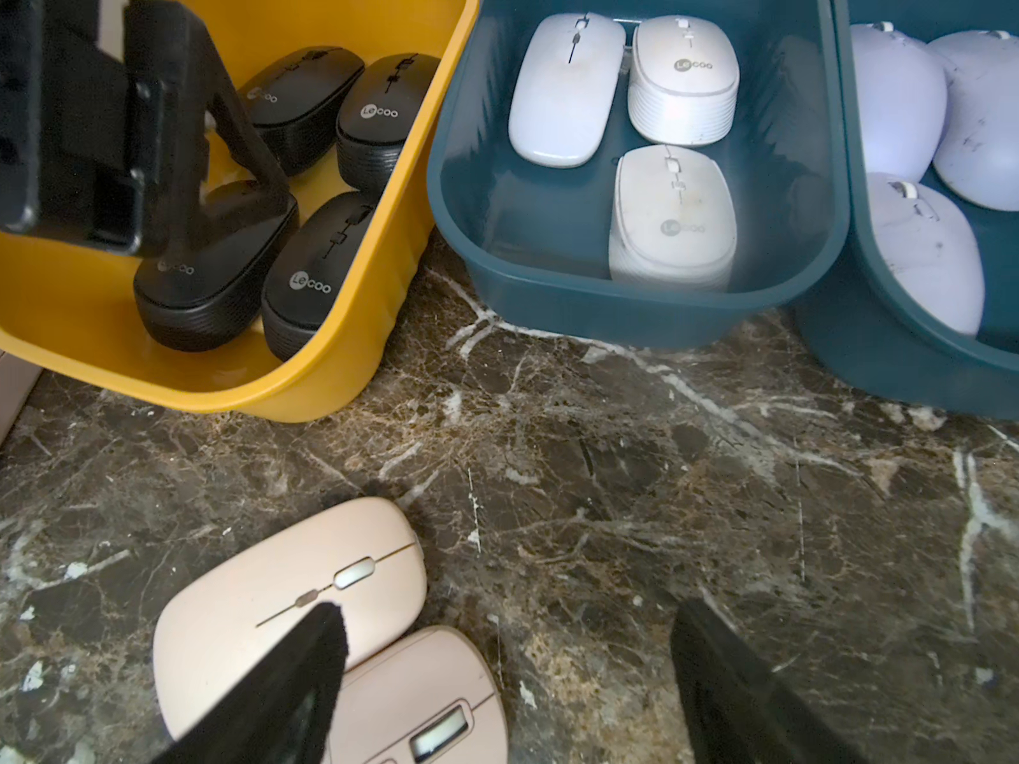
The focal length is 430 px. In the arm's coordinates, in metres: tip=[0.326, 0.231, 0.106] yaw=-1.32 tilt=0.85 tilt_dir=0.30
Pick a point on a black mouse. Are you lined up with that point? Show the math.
Black mouse: pixel (313, 263)
Going straight down, the gripper lands at: (524, 597)
Error right in the picture ~ -0.096 m
Error up in the picture ~ 0.134 m
Picture right, in the arm's axes = (cos(yaw), sin(yaw)) = (cos(-1.32), sin(-1.32)) = (0.248, -0.969)
Picture up, in the arm's axes = (-sin(yaw), cos(yaw)) = (0.969, 0.248)
Move = error right * picture right + error up * picture up = -0.096 * (0.248, -0.969) + 0.134 * (0.969, 0.248) = (0.106, 0.126) m
Target = tip + move = (0.326, 0.231) + (0.106, 0.126) = (0.432, 0.357) m
Distance to move = sqrt(0.106**2 + 0.126**2) = 0.165 m
Lined up (within 0.02 m)? 0.165 >= 0.02, so no
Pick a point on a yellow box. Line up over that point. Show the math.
Yellow box: pixel (54, 309)
Going straight down, the gripper lands at: (524, 597)
Error right in the picture ~ -0.195 m
Error up in the picture ~ 0.105 m
Picture right, in the arm's axes = (cos(yaw), sin(yaw)) = (cos(-1.32), sin(-1.32)) = (0.248, -0.969)
Picture up, in the arm's axes = (-sin(yaw), cos(yaw)) = (0.969, 0.248)
Move = error right * picture right + error up * picture up = -0.195 * (0.248, -0.969) + 0.105 * (0.969, 0.248) = (0.053, 0.215) m
Target = tip + move = (0.326, 0.231) + (0.053, 0.215) = (0.379, 0.446) m
Distance to move = sqrt(0.053**2 + 0.215**2) = 0.221 m
Lined up before the move (within 0.02 m)? 0.221 >= 0.02, so no
